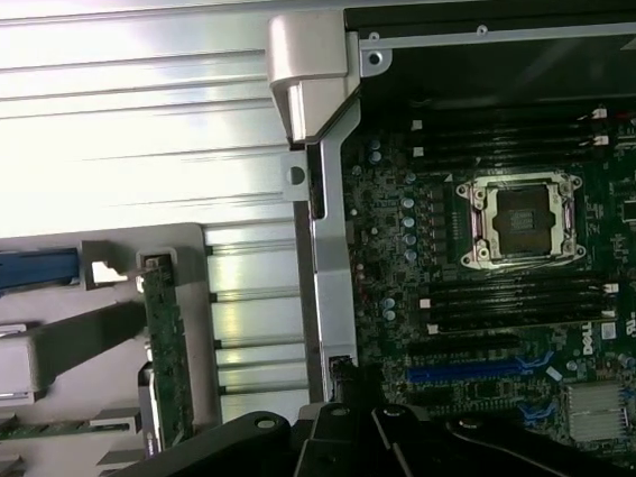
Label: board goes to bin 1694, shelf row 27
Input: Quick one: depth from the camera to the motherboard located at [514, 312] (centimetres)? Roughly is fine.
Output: About 34 cm
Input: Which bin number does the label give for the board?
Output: Bin 1694
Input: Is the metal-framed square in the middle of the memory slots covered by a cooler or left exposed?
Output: It is left exposed, with no cooler on top.
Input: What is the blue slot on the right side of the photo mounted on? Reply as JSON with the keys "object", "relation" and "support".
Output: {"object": "blue slot", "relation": "on", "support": "green circuit board"}
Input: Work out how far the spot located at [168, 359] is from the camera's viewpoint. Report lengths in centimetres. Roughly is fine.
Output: About 31 cm
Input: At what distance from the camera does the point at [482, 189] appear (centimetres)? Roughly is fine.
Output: About 34 cm
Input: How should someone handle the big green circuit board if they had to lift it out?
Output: Hold it by its edges and ground yourself first to avoid static damage.
